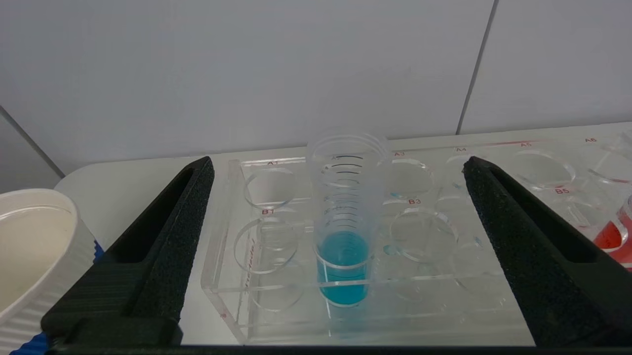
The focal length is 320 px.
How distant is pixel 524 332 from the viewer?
18.6cm

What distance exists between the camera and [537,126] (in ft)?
1.055

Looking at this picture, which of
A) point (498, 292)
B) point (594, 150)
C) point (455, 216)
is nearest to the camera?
point (498, 292)

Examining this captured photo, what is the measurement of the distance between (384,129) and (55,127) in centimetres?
31.1

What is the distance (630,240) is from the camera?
0.519ft

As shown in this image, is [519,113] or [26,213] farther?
[519,113]

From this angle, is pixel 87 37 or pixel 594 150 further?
pixel 594 150

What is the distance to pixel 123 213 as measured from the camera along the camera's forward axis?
0.914ft

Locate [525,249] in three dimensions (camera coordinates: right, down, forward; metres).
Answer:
(0.056, 0.020, 0.084)

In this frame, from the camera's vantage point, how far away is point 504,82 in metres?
0.280

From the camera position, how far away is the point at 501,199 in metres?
0.097

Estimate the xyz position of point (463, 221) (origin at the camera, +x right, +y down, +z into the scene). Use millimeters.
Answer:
(105, 32, 221)

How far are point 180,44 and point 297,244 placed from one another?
0.576 ft

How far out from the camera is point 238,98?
0.922 feet

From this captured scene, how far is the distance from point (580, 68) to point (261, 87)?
27.8 cm

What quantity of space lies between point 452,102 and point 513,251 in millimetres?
232

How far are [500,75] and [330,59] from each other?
0.150 m

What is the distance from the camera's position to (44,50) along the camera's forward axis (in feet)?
0.796

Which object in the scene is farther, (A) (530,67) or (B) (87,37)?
(A) (530,67)

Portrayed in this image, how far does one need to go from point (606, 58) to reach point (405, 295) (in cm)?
26.8

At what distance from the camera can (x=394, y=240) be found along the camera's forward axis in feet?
0.705

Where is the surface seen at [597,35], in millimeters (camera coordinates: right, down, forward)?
(228, -112, 253)

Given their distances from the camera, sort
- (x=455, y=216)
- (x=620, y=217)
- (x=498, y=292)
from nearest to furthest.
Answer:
(x=620, y=217) → (x=498, y=292) → (x=455, y=216)
